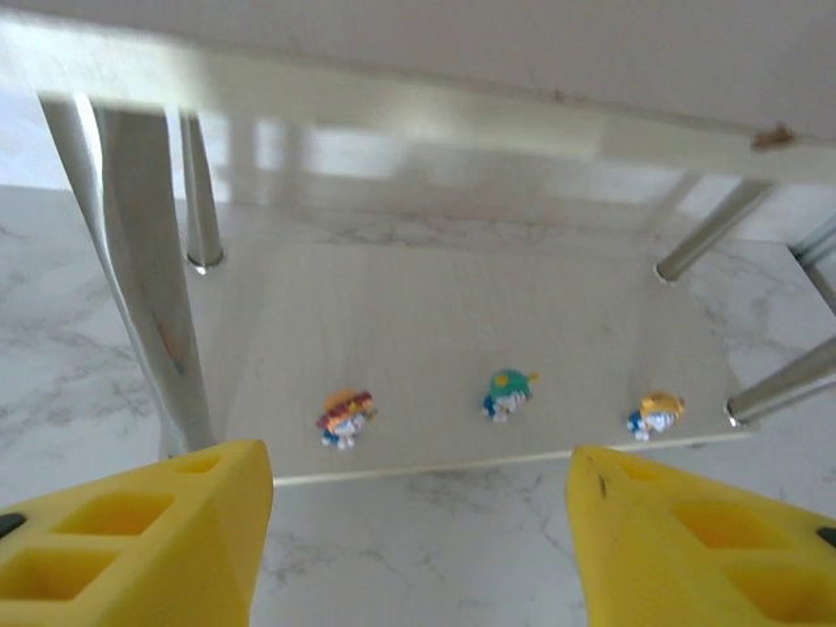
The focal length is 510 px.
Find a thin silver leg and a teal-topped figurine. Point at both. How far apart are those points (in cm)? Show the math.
Thin silver leg: pixel (811, 372), depth ≈ 39.7 cm
Teal-topped figurine: pixel (510, 392), depth ≈ 36.5 cm
Difference in the image plane ≈ 24.3 cm
Depth difference = 39.7 - 36.5 = 3.2 cm
Distance = √(difference in the image plane² + depth difference²) = √(24.3² + 3.2²) = 24.5 cm
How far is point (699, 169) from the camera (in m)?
0.145
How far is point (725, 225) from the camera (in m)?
0.474
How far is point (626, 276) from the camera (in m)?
0.530
